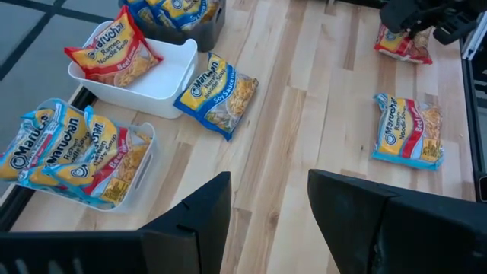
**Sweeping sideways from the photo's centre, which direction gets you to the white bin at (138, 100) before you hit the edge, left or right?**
left

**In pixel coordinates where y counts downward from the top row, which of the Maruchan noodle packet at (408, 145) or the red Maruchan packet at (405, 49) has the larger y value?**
the Maruchan noodle packet

